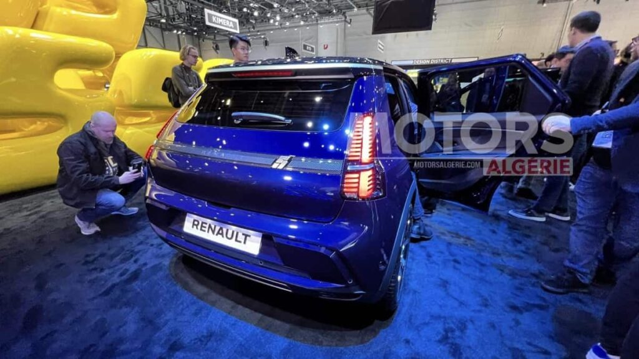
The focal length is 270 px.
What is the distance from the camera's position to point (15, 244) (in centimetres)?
221

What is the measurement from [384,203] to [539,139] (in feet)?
5.65

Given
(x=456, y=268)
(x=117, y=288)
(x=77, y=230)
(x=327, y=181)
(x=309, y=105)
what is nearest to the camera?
(x=327, y=181)

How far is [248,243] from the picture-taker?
126cm

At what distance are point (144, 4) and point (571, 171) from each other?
6683 millimetres

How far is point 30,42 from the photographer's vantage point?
9.11 ft

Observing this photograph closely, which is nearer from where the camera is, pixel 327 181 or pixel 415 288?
pixel 327 181

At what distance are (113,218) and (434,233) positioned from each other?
3215 millimetres

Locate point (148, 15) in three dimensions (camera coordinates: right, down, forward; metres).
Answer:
(-10.28, -9.83, 16.06)

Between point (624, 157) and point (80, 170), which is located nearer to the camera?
point (624, 157)

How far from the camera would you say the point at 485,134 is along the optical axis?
2.89 m

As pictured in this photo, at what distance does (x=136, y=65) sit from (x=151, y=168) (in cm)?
337

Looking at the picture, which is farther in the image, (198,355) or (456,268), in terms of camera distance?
(456,268)

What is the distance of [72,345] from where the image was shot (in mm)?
1379

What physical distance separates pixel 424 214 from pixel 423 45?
13.6 meters

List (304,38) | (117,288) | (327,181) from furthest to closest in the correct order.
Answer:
(304,38)
(117,288)
(327,181)

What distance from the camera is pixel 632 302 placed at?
3.63 ft

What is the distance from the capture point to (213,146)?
53.7 inches

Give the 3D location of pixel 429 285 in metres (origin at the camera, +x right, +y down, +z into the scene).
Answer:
(0.78, 0.75, 1.89)

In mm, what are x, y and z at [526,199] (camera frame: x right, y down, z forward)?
(2854, 279, 3680)

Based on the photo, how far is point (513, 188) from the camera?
405 cm

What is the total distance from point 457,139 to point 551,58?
2.52 m

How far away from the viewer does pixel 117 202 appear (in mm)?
2441
